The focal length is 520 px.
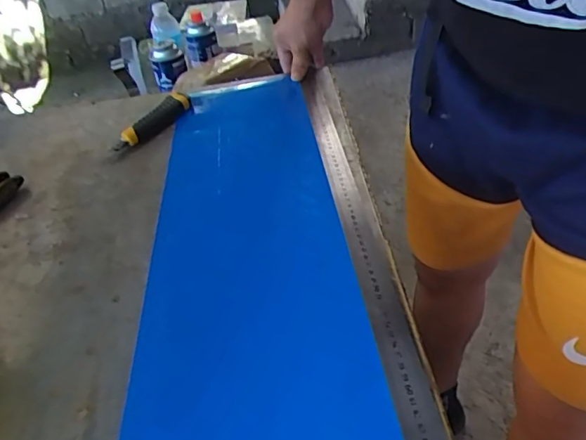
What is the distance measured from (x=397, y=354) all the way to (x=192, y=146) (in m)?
0.418

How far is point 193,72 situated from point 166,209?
1.755 ft

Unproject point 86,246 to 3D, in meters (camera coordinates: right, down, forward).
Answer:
(-0.214, 0.027, 0.535)

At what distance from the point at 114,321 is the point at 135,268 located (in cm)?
6.2

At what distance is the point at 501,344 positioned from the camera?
4.073 feet

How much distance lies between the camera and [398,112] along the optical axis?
2272mm

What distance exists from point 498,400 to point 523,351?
0.669 meters

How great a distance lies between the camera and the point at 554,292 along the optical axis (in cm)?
54.5

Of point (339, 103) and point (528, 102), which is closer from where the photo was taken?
point (528, 102)

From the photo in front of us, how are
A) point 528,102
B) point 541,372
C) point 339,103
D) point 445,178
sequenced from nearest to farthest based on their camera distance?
point 528,102
point 541,372
point 445,178
point 339,103

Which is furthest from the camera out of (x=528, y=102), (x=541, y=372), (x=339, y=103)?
(x=339, y=103)

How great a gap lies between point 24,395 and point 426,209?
0.500 metres

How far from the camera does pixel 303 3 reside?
0.709 meters

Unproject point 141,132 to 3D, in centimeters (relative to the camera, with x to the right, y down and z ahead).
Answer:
(-20.6, -11.9, 70.5)

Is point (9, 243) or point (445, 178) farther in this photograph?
point (445, 178)

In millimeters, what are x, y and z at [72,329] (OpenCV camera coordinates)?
(-195, 96, 457)

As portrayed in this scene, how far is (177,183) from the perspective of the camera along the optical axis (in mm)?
621

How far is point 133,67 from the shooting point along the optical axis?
1.134 meters

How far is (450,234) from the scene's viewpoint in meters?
0.692

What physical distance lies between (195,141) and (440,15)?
0.349 m

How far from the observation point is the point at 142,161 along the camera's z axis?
0.666 m

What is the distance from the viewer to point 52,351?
43.9 cm

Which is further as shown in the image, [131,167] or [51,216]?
[131,167]
